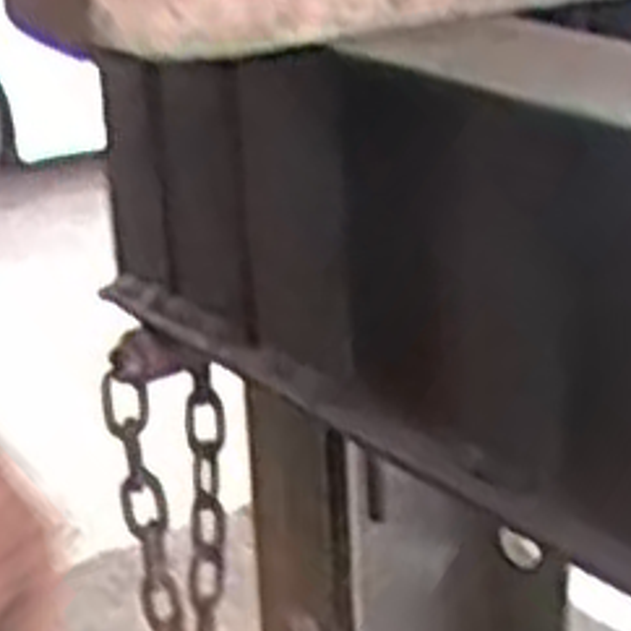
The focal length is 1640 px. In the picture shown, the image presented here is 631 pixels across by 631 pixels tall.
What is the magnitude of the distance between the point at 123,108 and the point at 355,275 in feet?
0.461

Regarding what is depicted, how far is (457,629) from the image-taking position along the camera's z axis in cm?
80.1

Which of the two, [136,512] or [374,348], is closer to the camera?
[374,348]

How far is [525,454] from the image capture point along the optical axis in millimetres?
457

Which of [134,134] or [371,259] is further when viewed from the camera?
[134,134]

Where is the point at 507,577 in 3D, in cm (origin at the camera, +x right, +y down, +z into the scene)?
(9.2, 12.6, 78.2)

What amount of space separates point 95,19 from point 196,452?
11.77 inches

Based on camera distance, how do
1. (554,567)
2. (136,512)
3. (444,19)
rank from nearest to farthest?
(444,19) → (136,512) → (554,567)

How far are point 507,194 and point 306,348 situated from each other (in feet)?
0.431

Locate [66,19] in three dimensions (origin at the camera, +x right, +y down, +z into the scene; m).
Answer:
(-0.067, -0.079, 0.453)

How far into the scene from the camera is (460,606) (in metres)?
0.798

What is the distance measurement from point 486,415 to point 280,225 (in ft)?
0.352

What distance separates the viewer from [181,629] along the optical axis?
0.699 meters

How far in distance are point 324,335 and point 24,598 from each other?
0.158 meters

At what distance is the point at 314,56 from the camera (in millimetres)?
495

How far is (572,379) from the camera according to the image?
43.4 centimetres

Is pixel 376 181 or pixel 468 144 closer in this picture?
pixel 468 144

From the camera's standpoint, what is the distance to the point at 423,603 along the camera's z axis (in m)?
0.808

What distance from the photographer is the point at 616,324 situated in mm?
414

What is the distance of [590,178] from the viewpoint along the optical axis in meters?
0.402

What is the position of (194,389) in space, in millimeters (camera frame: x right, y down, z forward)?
(-51, 31, 690)

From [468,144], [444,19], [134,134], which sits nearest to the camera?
[468,144]

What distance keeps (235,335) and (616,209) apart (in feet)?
0.672
